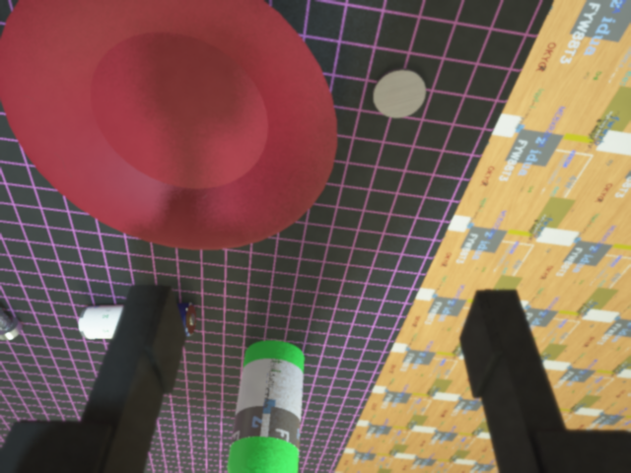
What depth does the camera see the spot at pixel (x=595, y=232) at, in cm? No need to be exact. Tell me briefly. The depth is 113 cm.
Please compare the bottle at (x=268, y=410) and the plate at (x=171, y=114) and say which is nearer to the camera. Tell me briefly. It's the plate.
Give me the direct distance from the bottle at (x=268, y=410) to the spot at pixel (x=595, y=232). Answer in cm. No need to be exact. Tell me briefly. I get 108 cm.
